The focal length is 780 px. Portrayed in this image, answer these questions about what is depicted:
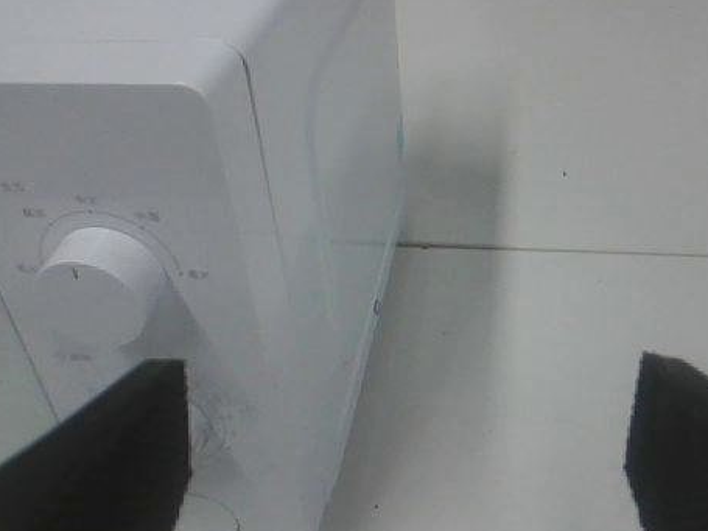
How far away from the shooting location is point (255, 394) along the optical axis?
296mm

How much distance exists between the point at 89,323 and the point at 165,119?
0.076 meters

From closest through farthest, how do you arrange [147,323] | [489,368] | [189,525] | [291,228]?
1. [147,323]
2. [291,228]
3. [189,525]
4. [489,368]

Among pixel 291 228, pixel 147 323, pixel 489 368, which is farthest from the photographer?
pixel 489 368

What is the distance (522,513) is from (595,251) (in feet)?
0.709

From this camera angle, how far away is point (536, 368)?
1.518 ft

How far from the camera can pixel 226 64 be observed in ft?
0.775

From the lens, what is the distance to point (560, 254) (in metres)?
0.539

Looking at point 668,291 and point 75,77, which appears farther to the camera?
point 668,291

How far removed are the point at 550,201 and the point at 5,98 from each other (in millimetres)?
436

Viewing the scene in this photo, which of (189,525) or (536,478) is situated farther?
(536,478)

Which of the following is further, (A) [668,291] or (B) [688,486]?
(A) [668,291]

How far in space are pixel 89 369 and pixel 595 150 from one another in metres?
0.472

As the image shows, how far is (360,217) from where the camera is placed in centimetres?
42.9

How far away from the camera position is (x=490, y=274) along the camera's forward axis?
53.1 cm

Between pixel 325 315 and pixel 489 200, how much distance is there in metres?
0.271

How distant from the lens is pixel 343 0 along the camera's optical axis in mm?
364

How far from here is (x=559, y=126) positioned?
67.4 centimetres

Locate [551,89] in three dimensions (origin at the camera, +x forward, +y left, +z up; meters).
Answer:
(0.729, -0.190, 0.169)

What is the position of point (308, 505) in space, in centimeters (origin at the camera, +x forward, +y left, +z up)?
(35.1, 1.9, -10.4)

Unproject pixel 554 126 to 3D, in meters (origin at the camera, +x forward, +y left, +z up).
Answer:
(0.675, -0.178, 0.123)

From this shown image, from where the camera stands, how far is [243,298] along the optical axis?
0.267 metres

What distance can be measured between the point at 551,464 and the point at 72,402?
9.34 inches
